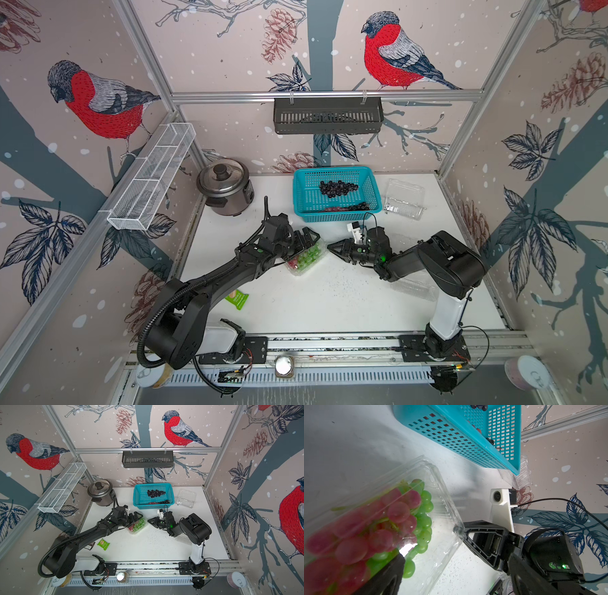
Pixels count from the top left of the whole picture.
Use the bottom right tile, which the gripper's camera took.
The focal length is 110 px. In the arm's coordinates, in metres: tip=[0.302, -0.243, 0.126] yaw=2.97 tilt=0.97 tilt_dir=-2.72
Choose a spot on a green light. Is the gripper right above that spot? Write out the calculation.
Green light: at (563, 566)
Going straight down, the gripper lands at: (400, 533)
Gap right in the picture ≈ 0.174 m
Gap up in the picture ≈ -0.056 m
Picture right, in the arm's axes = (cos(yaw), sin(yaw)) = (cos(2.97), sin(2.97)) = (-0.985, 0.171)
Picture up, in the arm's axes = (-sin(yaw), cos(yaw)) = (-0.171, -0.985)
Move = gap right * picture right + gap up * picture up = 0.174 * (-0.985, 0.171) + (-0.056) * (-0.171, -0.985) = (-0.162, 0.085) m
Target = tip + move = (0.302, -0.243) + (-0.162, 0.085) = (0.140, -0.158) m
Distance to move = sqrt((-0.162)^2 + 0.085^2) = 0.183 m
Lined up (within 0.02 m)? 0.183 >= 0.02, so no
